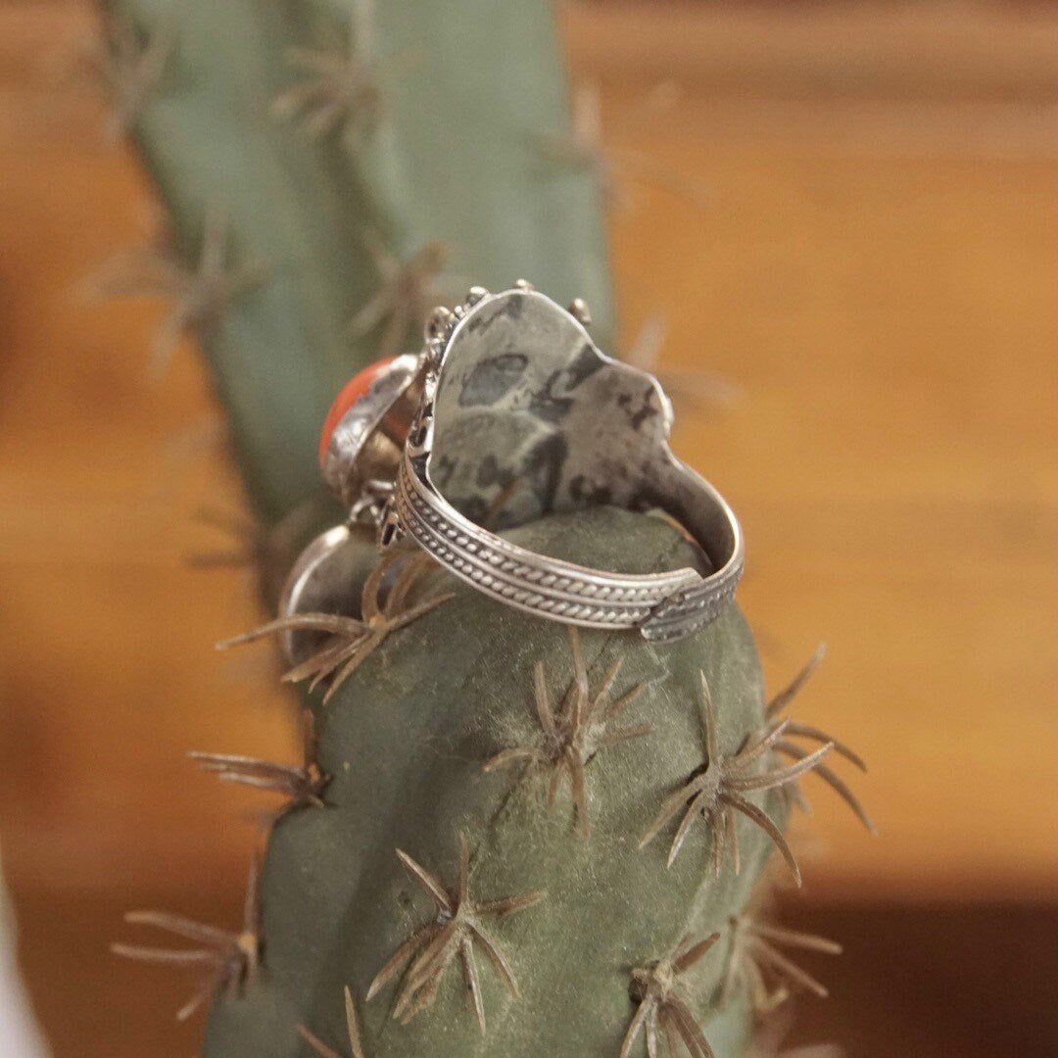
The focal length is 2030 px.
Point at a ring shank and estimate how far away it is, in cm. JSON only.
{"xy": [574, 582], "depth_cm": 11.2}
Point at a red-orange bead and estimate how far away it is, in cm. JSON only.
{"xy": [349, 401], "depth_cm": 12.3}
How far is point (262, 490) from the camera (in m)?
0.156
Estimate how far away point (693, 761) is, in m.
0.112
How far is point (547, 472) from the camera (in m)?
0.128
